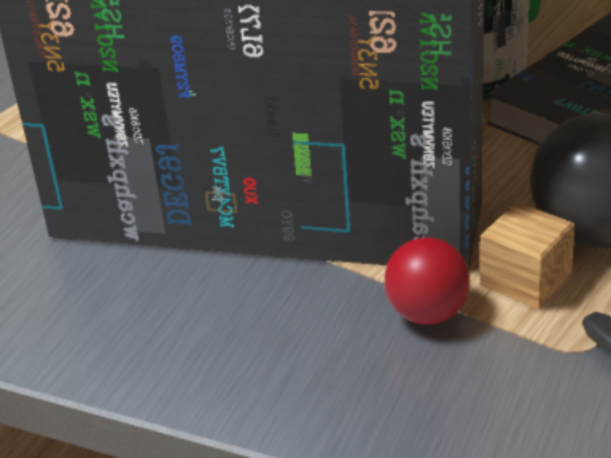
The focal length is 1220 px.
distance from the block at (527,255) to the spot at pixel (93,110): 21.8 cm.
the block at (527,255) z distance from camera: 55.9 cm.
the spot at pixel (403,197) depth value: 58.0 cm.
